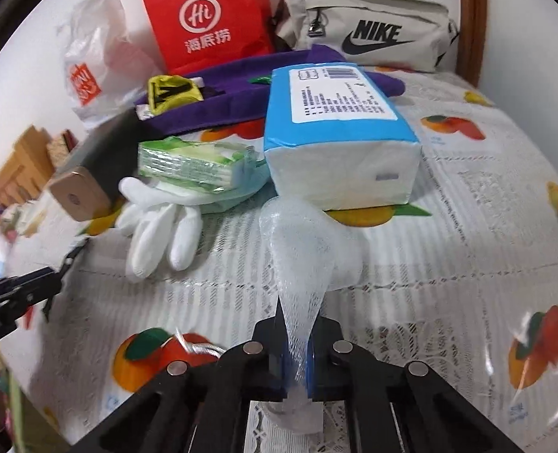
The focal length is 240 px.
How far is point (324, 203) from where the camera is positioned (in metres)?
0.154

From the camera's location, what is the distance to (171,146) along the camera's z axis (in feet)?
0.469

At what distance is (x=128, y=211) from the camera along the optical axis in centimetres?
17.8

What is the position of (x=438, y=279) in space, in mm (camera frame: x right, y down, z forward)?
(90, 30, 115)

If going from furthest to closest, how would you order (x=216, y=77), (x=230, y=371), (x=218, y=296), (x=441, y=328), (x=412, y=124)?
1. (x=216, y=77)
2. (x=412, y=124)
3. (x=218, y=296)
4. (x=441, y=328)
5. (x=230, y=371)

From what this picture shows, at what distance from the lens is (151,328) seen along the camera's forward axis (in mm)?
129

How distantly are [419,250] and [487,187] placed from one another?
0.106 meters

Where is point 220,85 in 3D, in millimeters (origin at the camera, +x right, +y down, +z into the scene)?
(-108, -251, 372)

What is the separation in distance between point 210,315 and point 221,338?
0.016 meters

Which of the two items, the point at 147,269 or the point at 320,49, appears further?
the point at 320,49

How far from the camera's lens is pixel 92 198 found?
0.192 meters

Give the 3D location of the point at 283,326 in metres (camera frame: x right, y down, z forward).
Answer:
(0.001, 0.040, 0.091)

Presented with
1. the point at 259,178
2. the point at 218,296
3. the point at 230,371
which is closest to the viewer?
the point at 230,371

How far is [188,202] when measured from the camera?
0.148 meters

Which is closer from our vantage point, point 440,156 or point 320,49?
point 440,156

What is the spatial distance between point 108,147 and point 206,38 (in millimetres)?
330

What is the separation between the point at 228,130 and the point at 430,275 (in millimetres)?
241

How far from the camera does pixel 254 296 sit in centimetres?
13.2

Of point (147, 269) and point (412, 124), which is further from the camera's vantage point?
point (412, 124)

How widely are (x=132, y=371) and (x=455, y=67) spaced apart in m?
0.836

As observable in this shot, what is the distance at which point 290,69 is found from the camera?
202 mm

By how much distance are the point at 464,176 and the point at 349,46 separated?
1.114 ft

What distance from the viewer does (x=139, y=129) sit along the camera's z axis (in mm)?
249
